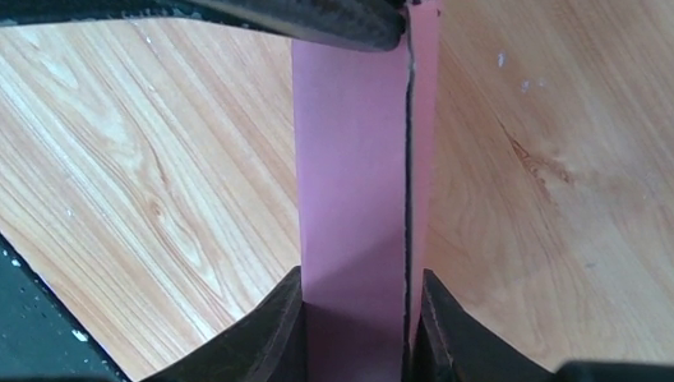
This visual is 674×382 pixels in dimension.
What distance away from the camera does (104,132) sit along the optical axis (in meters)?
0.212

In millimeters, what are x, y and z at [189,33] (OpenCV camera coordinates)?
(-49, -53, 189)

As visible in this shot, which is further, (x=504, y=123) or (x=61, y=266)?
(x=61, y=266)

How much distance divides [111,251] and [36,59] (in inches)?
3.10

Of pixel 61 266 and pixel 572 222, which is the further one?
pixel 61 266

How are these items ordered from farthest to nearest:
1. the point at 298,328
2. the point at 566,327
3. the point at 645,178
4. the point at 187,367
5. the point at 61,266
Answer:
1. the point at 61,266
2. the point at 566,327
3. the point at 645,178
4. the point at 298,328
5. the point at 187,367

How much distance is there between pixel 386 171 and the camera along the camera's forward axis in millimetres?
95

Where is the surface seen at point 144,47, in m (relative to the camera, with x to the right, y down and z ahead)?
(-0.067, -0.050, 0.195)

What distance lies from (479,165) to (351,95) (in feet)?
0.314

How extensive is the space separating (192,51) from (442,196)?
0.098 metres

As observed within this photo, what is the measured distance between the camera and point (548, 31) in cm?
15.8

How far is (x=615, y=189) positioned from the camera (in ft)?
0.546

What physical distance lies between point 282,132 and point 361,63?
0.104 m

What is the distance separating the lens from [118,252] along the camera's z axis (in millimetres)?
229

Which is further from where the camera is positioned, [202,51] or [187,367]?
[202,51]

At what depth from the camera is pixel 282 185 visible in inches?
7.80

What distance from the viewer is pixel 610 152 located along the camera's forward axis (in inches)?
6.43

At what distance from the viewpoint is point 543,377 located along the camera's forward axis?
0.231ft

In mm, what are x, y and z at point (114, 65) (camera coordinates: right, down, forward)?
(-79, -45, 201)

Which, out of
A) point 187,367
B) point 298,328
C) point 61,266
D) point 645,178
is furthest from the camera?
point 61,266

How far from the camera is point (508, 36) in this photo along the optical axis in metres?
0.161

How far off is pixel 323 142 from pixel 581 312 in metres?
0.132

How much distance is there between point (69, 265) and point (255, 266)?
0.088 m
